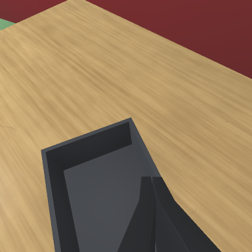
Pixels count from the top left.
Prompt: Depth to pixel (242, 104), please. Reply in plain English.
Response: From the lens, pixel (242, 104) is about 18.8 cm away.

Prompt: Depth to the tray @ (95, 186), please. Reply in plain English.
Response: From the lens, the tray @ (95, 186) is about 15.3 cm away.

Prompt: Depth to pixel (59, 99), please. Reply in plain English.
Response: From the lens, pixel (59, 99) is about 21.4 cm away.

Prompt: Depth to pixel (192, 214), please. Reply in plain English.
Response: From the lens, pixel (192, 214) is about 13.8 cm away.

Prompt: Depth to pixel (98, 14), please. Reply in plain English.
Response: From the lens, pixel (98, 14) is about 31.5 cm away.

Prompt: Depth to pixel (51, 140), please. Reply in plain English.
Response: From the lens, pixel (51, 140) is about 18.5 cm away.

